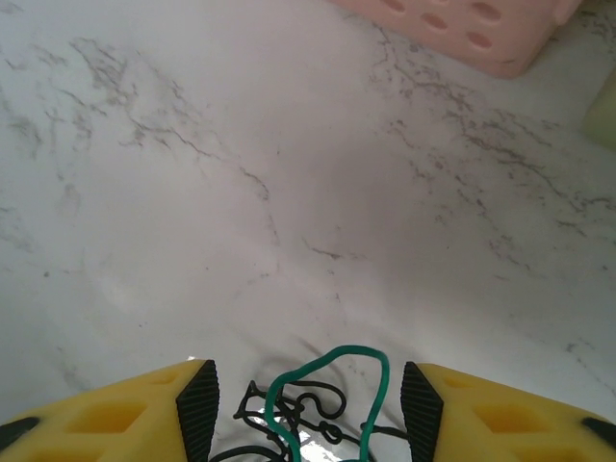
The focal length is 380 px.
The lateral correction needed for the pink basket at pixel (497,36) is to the right.
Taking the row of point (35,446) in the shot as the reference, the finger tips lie above it.
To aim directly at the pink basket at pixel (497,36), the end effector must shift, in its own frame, up.
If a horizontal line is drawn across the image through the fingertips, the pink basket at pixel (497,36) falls above it.
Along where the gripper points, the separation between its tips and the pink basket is 4.7 cm.
